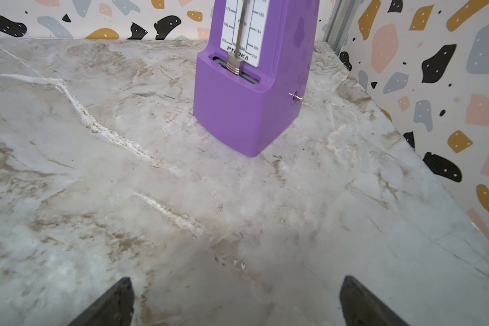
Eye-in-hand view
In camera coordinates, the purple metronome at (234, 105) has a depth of 18.6 cm.
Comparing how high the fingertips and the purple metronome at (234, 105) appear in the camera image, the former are lower.
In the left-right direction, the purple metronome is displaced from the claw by 0.4 cm to the left.
